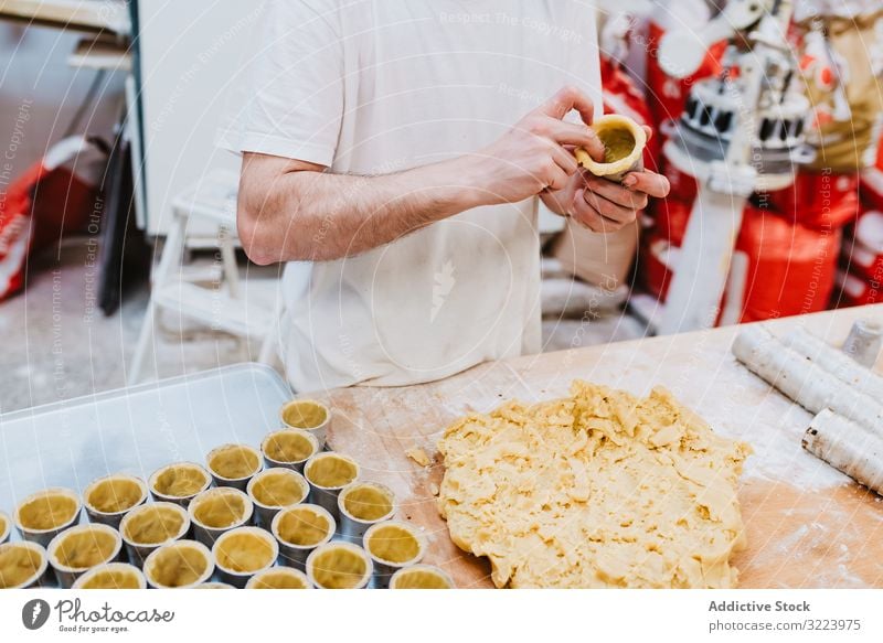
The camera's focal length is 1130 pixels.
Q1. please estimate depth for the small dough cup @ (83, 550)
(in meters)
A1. around 1.075 meters

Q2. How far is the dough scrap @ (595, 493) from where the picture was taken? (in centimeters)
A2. around 121.6 centimeters

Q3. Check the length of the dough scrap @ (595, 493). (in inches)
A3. around 12.5 inches

